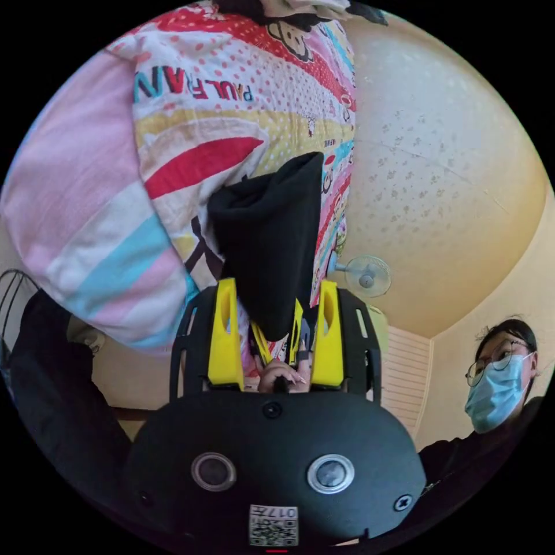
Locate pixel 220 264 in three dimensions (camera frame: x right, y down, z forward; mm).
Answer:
(-55, -18, 145)

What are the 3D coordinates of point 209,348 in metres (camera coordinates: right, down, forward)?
(-0.035, 0.032, 0.073)

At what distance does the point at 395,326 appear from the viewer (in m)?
2.453

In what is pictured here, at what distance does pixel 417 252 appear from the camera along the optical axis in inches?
53.95

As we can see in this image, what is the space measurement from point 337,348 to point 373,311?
2688 mm

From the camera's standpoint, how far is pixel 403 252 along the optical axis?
4.793 feet

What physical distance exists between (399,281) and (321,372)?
2259 mm

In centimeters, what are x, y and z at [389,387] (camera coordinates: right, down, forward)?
(166.8, 157.9, 186.5)

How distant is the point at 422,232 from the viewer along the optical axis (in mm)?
1198

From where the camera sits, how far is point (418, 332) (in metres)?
2.248

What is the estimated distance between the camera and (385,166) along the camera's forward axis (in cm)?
96.6

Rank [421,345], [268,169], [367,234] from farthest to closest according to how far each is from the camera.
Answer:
[421,345]
[367,234]
[268,169]

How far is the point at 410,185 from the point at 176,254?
5.435ft

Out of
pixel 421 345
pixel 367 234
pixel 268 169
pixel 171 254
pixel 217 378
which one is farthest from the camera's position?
pixel 421 345

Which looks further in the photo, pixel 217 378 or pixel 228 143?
pixel 228 143

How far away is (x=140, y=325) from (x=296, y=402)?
4.89 inches

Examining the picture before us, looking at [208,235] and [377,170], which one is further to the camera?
[377,170]

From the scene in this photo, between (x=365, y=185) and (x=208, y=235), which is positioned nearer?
(x=208, y=235)

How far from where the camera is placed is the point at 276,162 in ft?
0.702

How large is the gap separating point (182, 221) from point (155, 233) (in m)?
0.021

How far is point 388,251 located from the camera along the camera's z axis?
155.8 centimetres

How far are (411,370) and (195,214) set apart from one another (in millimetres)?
3222

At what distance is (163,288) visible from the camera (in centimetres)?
10.2
